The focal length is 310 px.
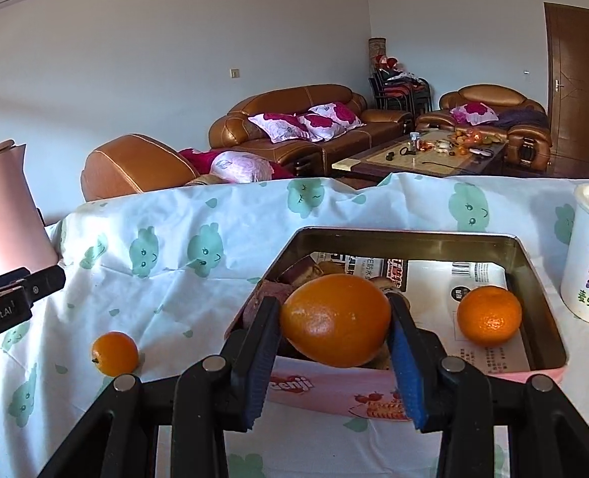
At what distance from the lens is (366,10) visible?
3.574m

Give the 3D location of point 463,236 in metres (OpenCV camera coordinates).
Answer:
(0.144, -0.001, 0.237)

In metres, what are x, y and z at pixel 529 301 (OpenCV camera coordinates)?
(0.168, 0.048, 0.173)

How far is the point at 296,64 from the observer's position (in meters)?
3.057

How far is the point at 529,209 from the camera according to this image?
248mm

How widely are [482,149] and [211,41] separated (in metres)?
2.408

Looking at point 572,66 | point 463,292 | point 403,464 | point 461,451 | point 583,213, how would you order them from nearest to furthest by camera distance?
1. point 461,451
2. point 403,464
3. point 583,213
4. point 463,292
5. point 572,66

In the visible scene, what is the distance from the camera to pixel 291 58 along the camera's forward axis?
2983 mm

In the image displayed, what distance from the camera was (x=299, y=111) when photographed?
283.3 cm

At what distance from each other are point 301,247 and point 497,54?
14.069ft

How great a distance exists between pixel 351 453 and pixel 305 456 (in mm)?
25

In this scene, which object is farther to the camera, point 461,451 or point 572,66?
point 572,66

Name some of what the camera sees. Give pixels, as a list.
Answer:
- tin box (540, 281)

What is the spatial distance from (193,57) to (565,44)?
4280 millimetres

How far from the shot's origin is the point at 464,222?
0.269 m

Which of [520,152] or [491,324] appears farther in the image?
[520,152]

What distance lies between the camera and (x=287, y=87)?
10.048ft

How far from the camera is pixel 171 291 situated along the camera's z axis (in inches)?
11.41
